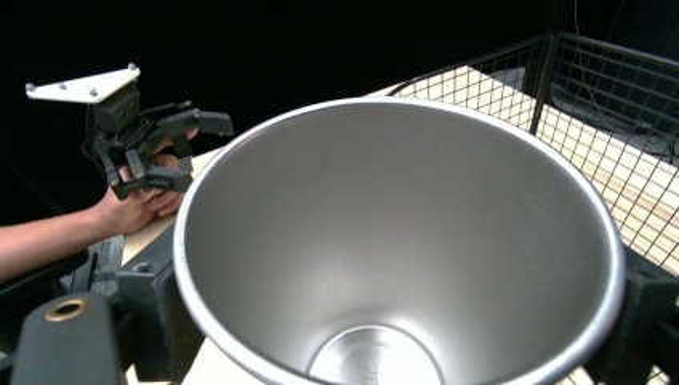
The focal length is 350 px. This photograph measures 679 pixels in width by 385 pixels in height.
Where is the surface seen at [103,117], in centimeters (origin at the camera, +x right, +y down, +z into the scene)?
(-22.8, -7.2, 33.5)

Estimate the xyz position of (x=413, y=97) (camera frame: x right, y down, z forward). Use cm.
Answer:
(12.2, -15.4, 56.5)

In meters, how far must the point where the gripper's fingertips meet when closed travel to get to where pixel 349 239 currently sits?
0.015

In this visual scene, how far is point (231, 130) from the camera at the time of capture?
399 millimetres

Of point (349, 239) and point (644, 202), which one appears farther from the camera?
point (644, 202)

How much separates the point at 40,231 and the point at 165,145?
173 mm

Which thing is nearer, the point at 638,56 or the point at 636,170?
the point at 638,56

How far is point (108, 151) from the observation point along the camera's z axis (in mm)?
345

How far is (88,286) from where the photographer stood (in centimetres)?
126.2

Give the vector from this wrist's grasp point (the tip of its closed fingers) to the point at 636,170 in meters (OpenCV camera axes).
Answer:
(0.314, -0.030, 0.262)

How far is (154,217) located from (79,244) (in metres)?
0.086

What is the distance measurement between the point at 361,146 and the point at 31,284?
49.3cm

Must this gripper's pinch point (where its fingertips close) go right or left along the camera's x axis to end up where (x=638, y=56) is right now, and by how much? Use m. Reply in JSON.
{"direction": "right", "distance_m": 0.205}

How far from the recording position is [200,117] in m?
0.394

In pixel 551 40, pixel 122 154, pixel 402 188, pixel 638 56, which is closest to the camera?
pixel 402 188

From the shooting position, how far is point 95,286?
1278mm

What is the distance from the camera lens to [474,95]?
0.535 metres

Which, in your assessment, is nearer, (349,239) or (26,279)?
(349,239)

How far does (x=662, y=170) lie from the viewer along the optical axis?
36.9 centimetres

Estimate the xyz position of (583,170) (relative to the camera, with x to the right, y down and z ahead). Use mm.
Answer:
(276, -24, 390)

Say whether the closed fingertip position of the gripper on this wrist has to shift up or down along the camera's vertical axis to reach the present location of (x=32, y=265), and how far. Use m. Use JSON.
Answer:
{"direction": "down", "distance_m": 0.079}

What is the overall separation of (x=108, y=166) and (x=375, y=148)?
0.320 m

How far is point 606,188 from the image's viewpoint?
0.366 meters

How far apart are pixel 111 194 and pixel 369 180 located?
387 millimetres

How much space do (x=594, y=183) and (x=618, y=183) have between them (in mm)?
22

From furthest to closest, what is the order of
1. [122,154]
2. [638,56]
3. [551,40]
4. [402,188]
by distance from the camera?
[122,154], [551,40], [638,56], [402,188]

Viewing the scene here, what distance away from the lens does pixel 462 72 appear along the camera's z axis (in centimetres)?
59.4
